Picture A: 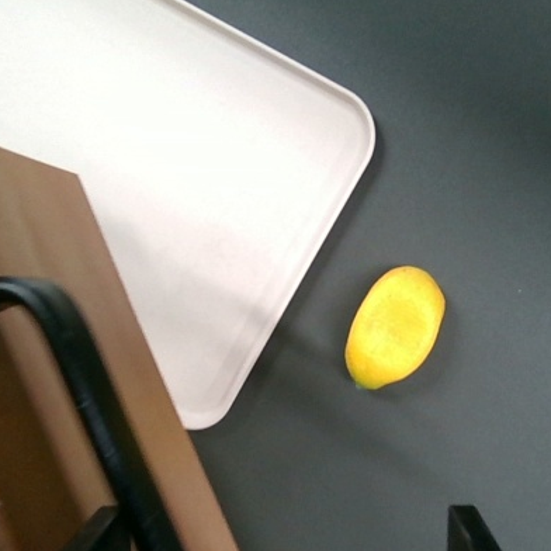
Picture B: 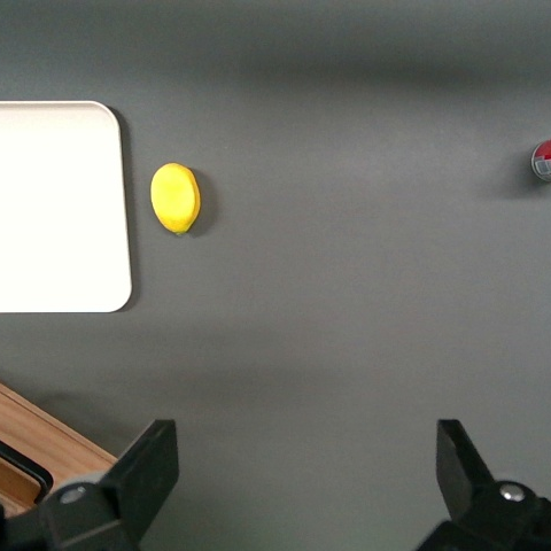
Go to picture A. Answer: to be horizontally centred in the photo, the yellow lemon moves left.
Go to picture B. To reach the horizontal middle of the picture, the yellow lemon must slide right.
